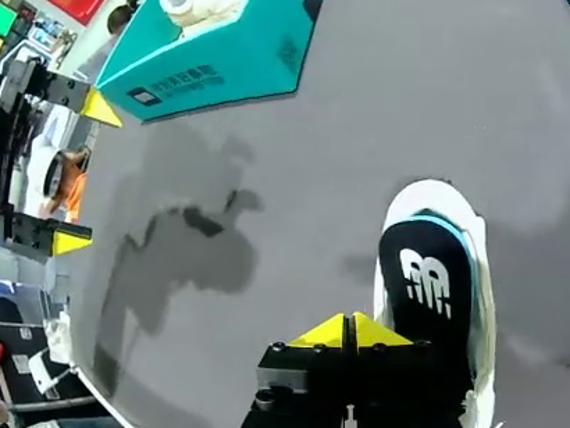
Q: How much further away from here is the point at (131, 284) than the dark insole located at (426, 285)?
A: approximately 30.5 cm
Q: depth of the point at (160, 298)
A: approximately 41.8 cm
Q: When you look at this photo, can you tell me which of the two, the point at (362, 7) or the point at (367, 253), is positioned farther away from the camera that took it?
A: the point at (362, 7)
